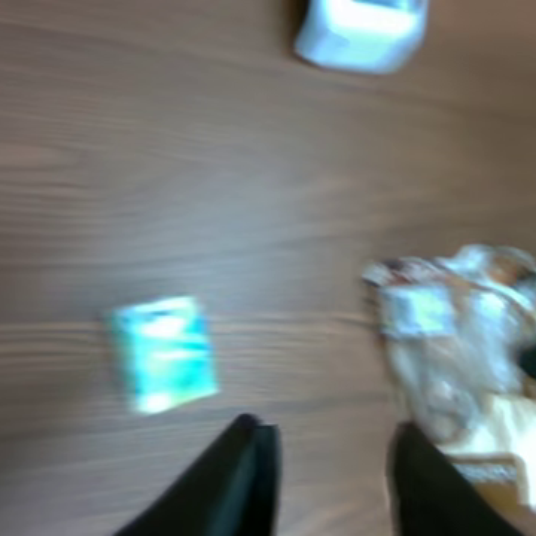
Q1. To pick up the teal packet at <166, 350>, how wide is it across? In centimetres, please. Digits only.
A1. 5.8

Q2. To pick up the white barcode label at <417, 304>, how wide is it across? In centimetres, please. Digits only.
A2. 4.4

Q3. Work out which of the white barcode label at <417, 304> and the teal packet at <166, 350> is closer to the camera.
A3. teal packet

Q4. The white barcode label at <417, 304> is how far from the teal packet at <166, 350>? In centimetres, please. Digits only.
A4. 22.0

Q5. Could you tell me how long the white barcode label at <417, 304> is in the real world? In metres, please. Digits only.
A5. 0.065

